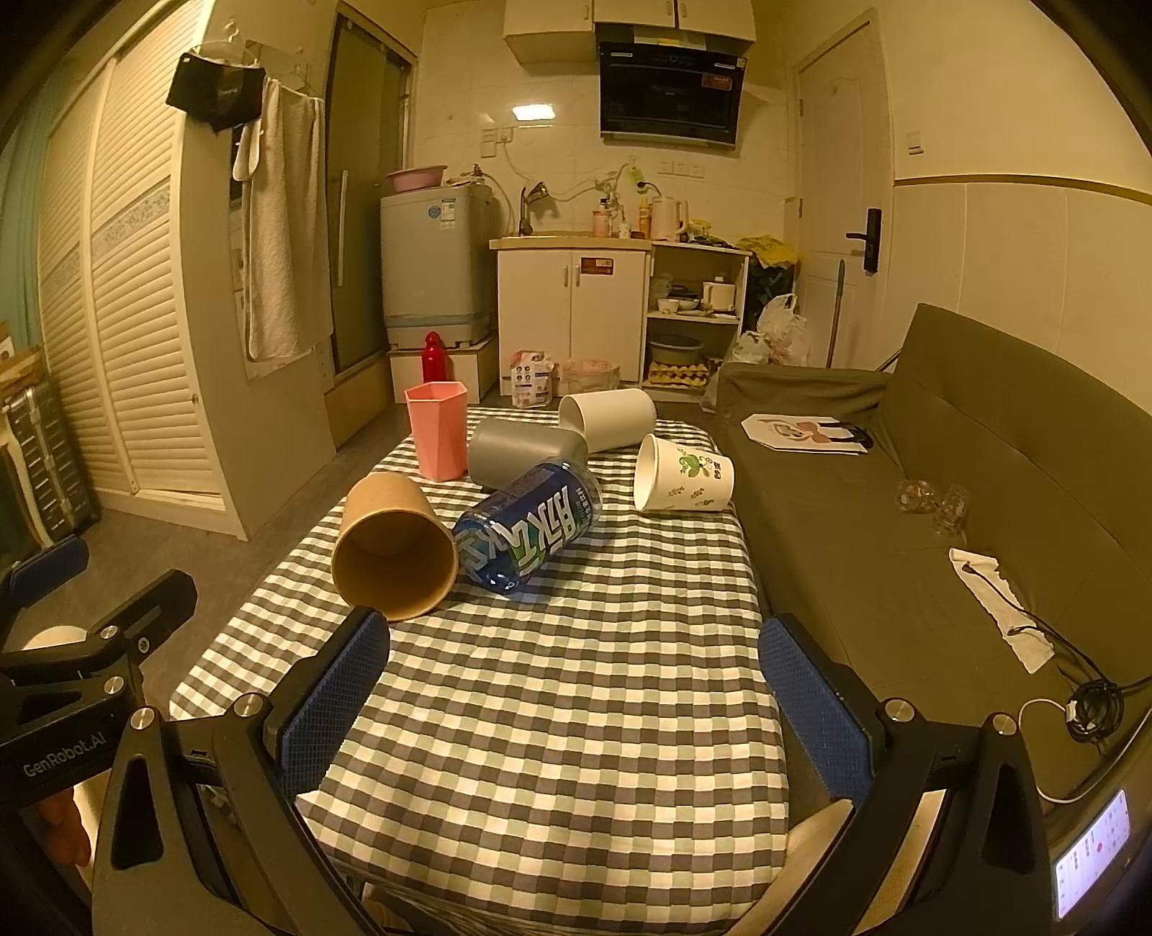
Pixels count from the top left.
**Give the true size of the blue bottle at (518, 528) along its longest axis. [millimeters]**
124mm

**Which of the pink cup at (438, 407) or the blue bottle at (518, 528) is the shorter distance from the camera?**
The blue bottle

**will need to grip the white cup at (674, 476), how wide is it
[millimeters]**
58mm

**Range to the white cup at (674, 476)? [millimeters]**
381mm

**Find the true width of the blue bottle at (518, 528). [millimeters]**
59mm

